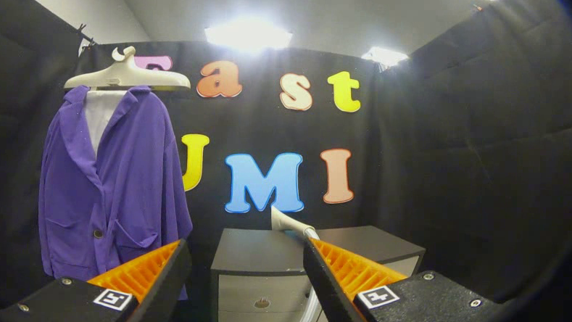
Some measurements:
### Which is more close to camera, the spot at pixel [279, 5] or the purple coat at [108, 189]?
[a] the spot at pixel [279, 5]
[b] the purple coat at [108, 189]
b

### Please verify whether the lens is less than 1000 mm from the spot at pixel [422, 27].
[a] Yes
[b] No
b

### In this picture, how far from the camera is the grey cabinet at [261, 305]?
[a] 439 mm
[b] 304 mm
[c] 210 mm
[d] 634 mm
a

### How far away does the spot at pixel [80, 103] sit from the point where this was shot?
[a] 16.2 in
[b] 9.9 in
a

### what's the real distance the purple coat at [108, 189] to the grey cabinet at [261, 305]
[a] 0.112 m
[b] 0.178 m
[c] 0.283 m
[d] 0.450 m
d

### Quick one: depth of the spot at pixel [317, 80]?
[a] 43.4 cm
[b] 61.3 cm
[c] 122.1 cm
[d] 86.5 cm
c

